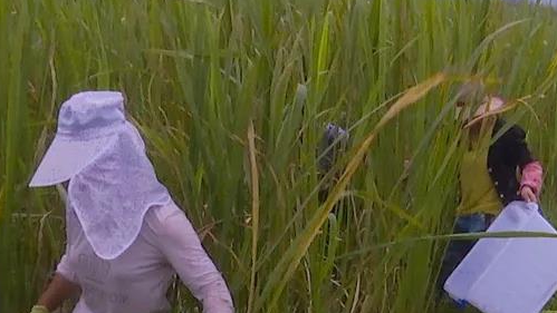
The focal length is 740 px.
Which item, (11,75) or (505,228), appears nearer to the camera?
(11,75)

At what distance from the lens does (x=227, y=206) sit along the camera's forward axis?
161cm

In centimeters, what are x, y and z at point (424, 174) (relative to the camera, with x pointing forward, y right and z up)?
(207, 41, -5)

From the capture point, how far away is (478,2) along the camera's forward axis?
242cm

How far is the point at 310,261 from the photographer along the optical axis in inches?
69.1

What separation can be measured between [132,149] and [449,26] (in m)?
1.32

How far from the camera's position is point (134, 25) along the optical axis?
2.34 metres

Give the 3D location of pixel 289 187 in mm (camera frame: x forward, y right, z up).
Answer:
(1688, 27, -71)

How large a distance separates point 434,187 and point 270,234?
25.2 inches

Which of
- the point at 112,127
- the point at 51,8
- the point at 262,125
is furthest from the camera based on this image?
the point at 51,8

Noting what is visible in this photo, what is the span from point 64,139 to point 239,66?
0.51m

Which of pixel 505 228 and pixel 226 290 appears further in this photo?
pixel 505 228

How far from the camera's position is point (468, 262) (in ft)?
7.69

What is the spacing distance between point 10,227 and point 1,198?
0.18 metres

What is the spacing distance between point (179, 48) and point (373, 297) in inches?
32.5

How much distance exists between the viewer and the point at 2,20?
164cm

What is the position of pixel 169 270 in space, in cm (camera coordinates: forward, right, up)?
(162, -23, -24)

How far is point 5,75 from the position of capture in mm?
1633

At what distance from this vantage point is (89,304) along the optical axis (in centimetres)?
169

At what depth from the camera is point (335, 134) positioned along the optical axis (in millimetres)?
1958

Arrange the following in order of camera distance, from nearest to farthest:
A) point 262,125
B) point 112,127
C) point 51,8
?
point 112,127, point 262,125, point 51,8

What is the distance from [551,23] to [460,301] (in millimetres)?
2145
